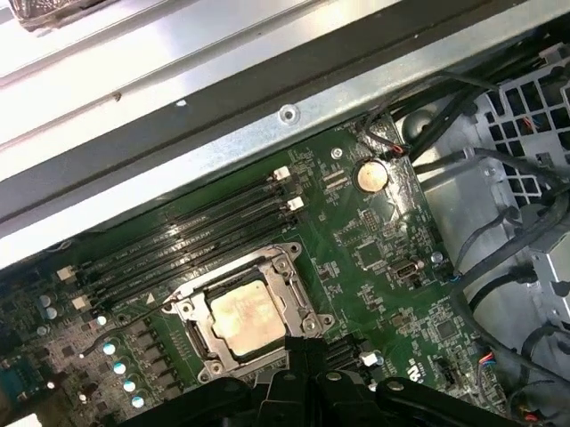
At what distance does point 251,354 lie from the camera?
0.794ft

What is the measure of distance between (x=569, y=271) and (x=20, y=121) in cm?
34.8

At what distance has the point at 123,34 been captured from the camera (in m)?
0.247

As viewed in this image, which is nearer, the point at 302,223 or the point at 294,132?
the point at 294,132

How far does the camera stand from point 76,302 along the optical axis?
0.219 m

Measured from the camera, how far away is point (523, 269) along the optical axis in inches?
10.30

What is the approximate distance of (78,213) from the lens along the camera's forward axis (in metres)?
0.085

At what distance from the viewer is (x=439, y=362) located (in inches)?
10.04

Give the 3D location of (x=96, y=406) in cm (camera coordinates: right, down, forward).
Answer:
(-13.2, 13.2, 24.4)

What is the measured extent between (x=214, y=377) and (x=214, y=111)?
0.693ft

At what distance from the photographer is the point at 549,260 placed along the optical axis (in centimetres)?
16.5

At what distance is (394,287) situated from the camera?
9.80 inches

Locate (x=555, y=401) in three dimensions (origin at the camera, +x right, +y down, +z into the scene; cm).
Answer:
(20.7, 14.1, 26.7)

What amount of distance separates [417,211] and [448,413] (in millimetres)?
167

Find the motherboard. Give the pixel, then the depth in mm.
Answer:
[374,240], 245 mm

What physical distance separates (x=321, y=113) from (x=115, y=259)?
19.8 centimetres

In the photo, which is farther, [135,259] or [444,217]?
[444,217]

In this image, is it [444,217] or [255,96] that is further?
[444,217]
